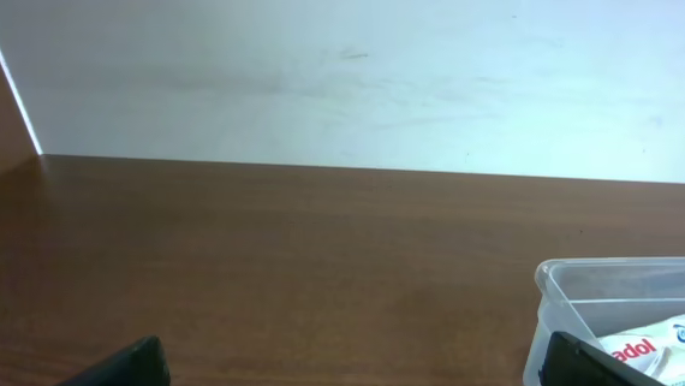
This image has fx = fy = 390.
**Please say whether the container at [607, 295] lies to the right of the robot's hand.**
yep

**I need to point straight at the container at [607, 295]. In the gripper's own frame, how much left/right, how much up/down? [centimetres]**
17.5 to the right and 9.7 down

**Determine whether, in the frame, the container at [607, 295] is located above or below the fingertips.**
above

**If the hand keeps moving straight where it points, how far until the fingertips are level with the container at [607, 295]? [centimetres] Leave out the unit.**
15.1

